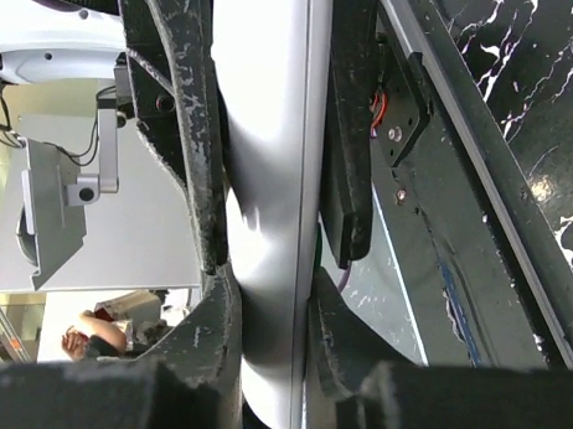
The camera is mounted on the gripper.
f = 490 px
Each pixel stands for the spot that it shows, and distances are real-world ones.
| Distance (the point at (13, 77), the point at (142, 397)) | 43.1 centimetres |
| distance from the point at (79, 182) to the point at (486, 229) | 68.1 centimetres |
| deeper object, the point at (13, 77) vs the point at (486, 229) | The point at (13, 77) |
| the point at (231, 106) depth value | 8.9 centimetres |
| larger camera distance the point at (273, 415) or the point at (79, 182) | The point at (79, 182) |
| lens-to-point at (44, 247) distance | 65.0 centimetres |
